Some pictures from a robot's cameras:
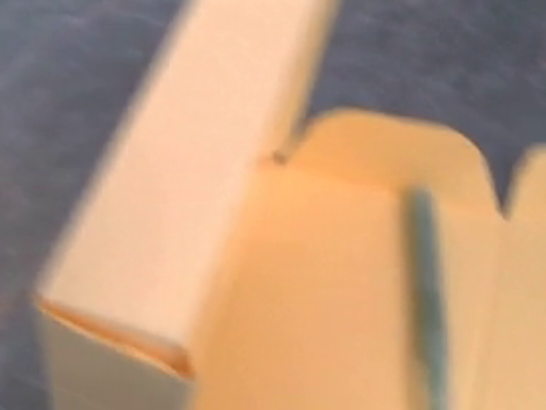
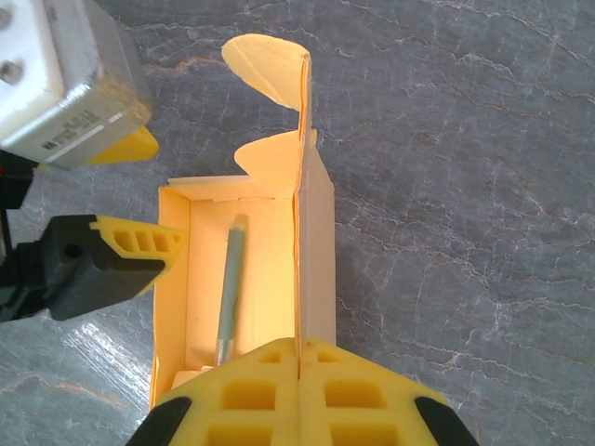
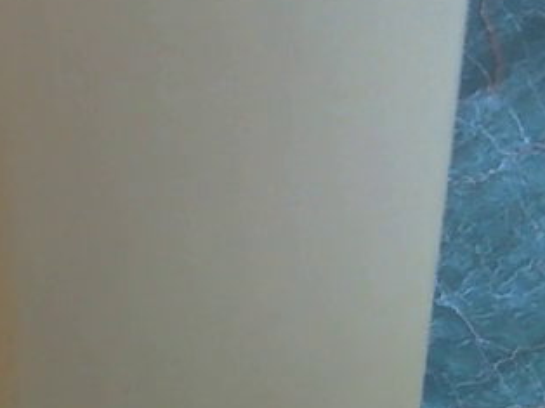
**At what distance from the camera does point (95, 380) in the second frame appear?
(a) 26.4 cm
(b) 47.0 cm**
a

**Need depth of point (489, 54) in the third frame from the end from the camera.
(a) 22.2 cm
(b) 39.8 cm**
b

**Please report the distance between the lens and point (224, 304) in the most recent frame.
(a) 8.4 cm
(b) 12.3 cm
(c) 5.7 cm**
c

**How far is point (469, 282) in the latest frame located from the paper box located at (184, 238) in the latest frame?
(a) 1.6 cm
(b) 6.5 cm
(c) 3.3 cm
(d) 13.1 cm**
d

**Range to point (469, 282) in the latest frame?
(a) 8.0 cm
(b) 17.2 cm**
b

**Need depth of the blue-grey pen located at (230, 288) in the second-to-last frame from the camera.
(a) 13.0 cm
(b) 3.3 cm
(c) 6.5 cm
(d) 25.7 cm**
d

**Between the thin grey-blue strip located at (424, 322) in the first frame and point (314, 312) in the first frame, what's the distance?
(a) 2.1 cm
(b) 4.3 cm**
b

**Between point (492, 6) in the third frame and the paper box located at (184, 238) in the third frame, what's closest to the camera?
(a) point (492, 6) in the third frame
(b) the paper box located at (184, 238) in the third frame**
b

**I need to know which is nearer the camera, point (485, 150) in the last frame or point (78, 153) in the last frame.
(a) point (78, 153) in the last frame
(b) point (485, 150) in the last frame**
a

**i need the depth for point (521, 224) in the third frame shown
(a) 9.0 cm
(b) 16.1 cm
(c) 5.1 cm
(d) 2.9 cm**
b

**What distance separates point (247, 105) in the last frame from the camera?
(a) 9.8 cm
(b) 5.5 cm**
b

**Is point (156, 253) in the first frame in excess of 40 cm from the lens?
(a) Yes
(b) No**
b

